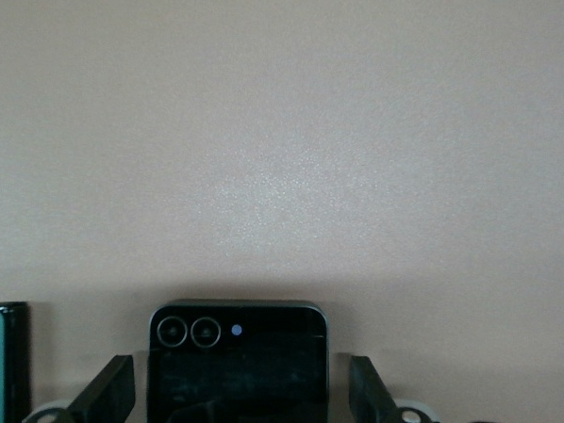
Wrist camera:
Prompt: How far away from the fingertips is the black phone located at (238, 372)? Use meters. Tell me briefly.
Response: 0.023 m away.

